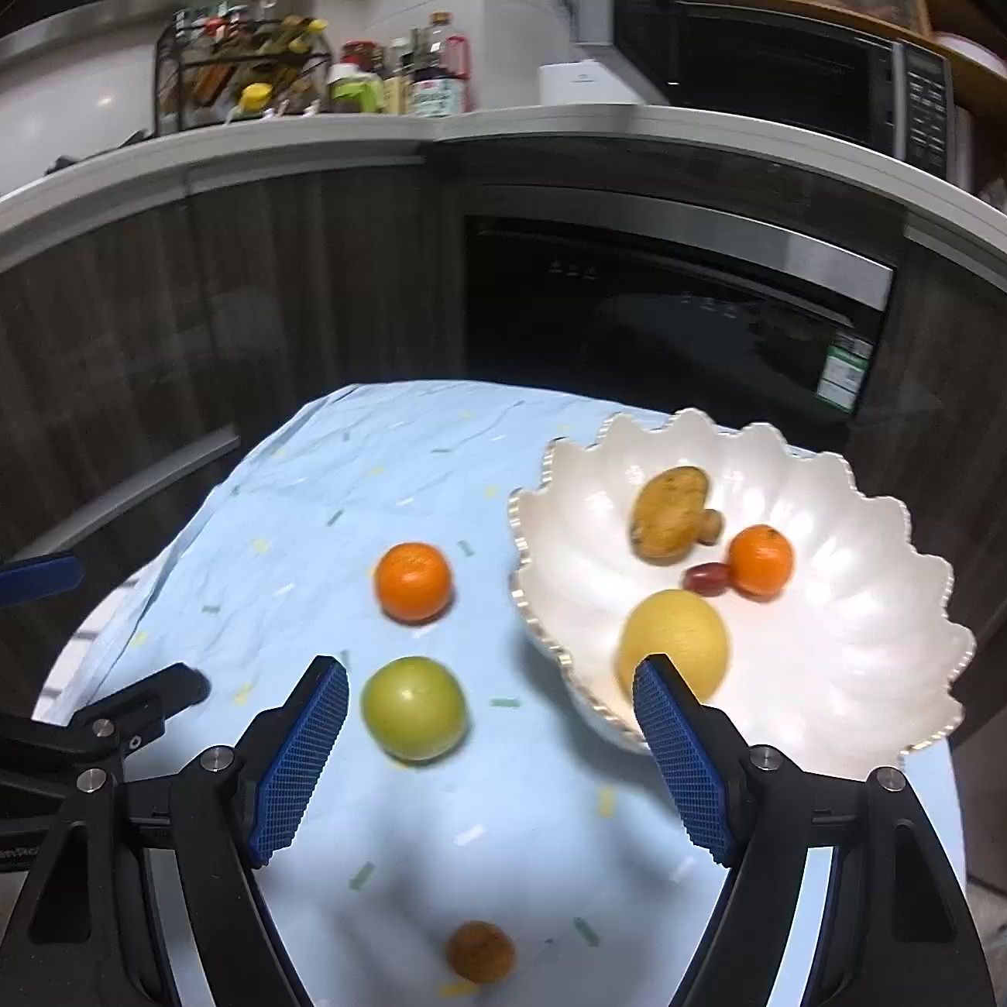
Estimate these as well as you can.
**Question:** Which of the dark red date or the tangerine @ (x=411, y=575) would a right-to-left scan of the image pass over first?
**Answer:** the dark red date

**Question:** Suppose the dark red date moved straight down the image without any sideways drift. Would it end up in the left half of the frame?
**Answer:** no

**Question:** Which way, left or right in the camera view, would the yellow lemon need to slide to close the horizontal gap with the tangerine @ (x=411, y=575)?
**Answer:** left

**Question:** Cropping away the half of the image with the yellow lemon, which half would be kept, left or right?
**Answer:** left

